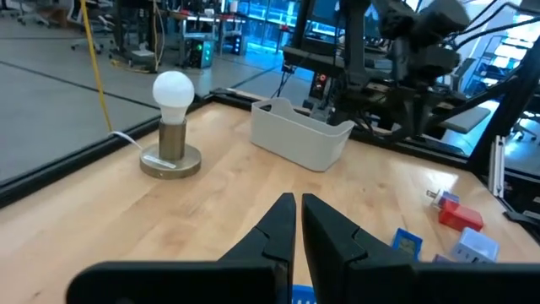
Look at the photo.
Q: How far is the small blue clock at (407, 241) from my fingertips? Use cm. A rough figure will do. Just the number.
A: 34
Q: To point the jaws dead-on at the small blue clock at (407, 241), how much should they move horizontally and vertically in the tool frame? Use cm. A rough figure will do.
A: right 18, down 19
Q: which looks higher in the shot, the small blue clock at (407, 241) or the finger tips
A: the finger tips
